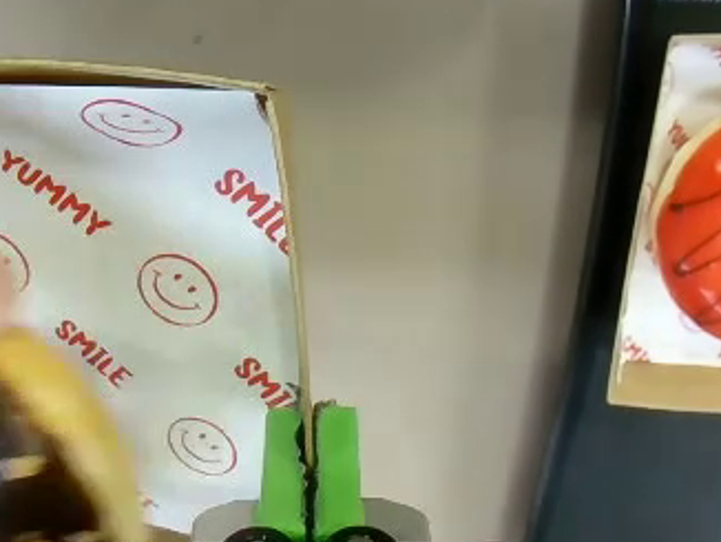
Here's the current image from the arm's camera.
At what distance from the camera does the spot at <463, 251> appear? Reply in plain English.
That's 31.1 centimetres.
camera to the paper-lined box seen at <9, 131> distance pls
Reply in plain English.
Looks like 12.3 centimetres.
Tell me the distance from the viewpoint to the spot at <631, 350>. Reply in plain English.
It's about 30.9 centimetres away.
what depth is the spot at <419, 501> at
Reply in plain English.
Somewhere near 38.4 centimetres.
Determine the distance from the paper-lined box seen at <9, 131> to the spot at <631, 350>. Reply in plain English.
Looks like 25.6 centimetres.
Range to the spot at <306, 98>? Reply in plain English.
The spot at <306, 98> sits about 28.7 centimetres away.
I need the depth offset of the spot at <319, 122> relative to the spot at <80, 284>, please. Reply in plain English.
That's about 15.4 centimetres.
